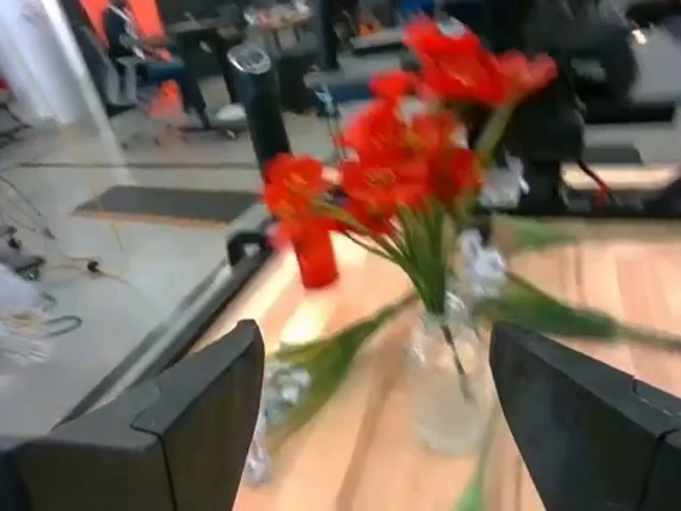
How far does the camera sit from the point at x=107, y=315? No need to be exact.
About 86in

What's the depth to the point at x=298, y=172? No need to be exact.
About 9in

Estimate how far from the lens the point at x=122, y=139 is. No need to be exact.
About 189in

Depth estimate for the point at x=653, y=173, please. No need to be exact.
About 27in

